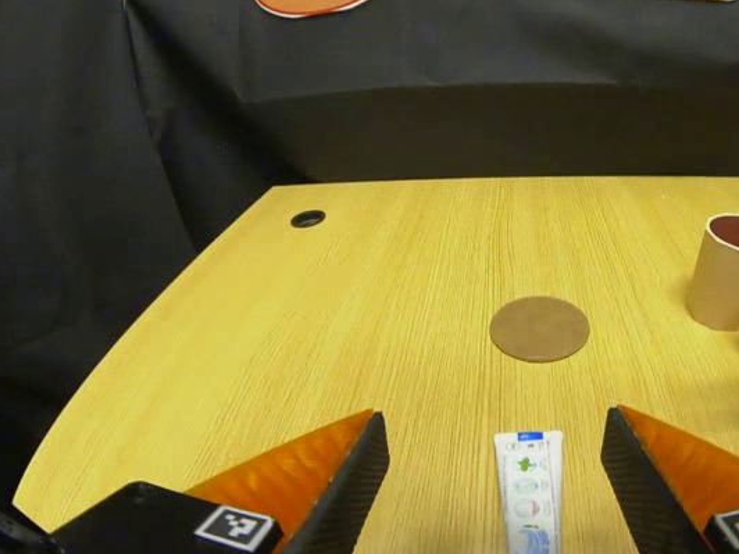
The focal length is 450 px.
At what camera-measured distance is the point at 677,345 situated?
28.5 centimetres

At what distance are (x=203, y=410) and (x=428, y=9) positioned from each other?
0.61 metres

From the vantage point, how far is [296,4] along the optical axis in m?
0.55

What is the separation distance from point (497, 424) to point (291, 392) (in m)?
0.16

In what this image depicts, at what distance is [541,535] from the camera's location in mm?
186

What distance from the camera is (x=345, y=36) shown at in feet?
1.84

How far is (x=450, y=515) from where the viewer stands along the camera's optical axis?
229 millimetres

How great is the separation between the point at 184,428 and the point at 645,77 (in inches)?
27.61

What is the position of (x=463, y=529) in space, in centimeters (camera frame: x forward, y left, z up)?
(21.9, -4.1, -17.2)

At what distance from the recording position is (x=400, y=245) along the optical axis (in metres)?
0.49

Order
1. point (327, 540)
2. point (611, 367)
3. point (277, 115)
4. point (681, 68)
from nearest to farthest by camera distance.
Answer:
point (327, 540) → point (611, 367) → point (681, 68) → point (277, 115)

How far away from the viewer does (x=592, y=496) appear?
0.21m

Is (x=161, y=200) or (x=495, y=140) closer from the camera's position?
(x=495, y=140)

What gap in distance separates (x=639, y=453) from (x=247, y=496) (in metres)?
0.11

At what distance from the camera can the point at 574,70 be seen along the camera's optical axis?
0.49 m

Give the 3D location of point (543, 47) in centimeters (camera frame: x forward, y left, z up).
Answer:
(48.7, -21.7, 35.6)

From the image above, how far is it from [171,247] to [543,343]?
2.289 ft

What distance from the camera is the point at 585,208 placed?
49.0 cm

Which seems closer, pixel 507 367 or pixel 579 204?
pixel 507 367

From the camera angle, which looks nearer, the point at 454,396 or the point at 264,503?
the point at 264,503

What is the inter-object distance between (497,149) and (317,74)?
1.002ft

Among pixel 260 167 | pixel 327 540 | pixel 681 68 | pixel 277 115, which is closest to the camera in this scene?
pixel 327 540

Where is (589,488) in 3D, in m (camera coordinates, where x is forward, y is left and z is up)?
(0.217, -0.122, -0.153)
